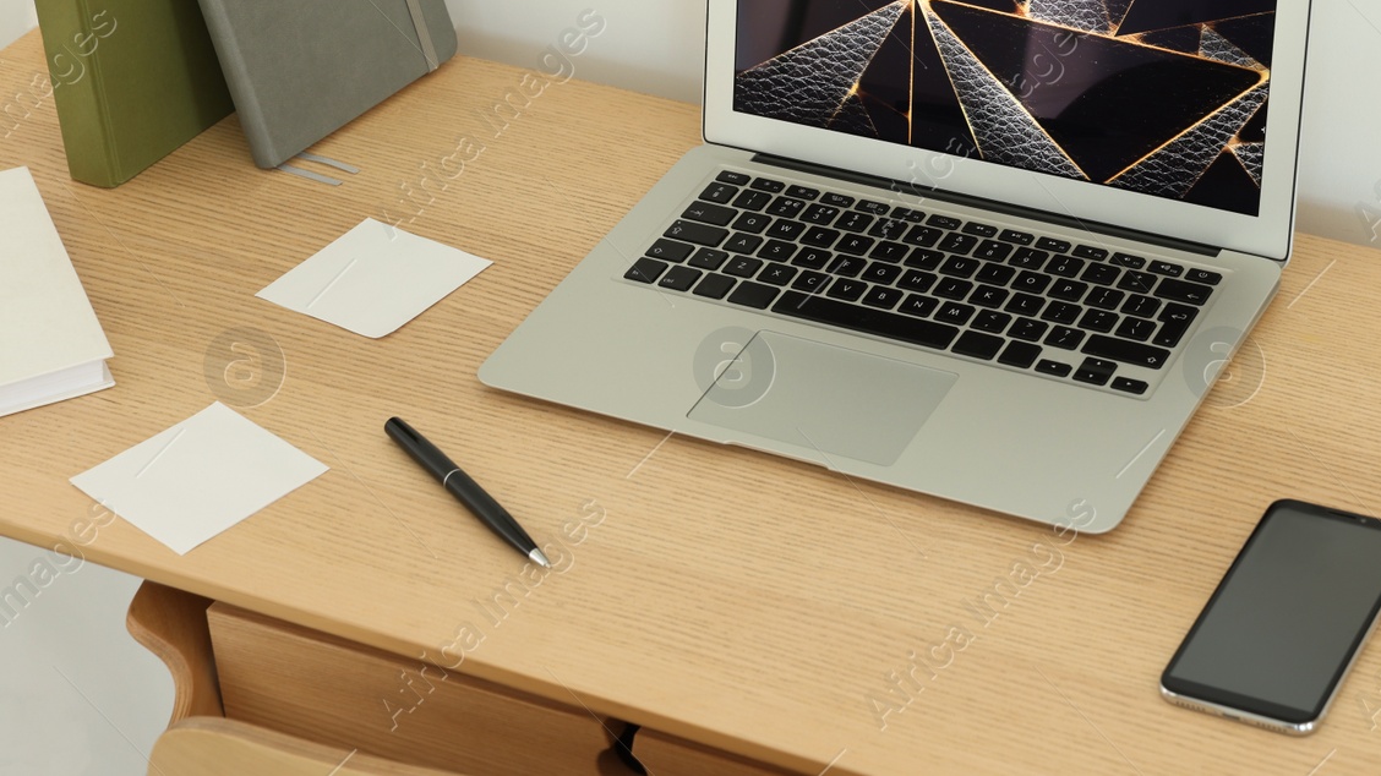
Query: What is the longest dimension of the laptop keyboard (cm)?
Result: Measured along its longest side, the laptop keyboard is about 26 centimetres.
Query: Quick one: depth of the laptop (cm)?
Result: The distance between the lens and the laptop is 138 centimetres.
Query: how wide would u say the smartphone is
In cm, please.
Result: The real-world width of the smartphone is close to 7 centimetres.
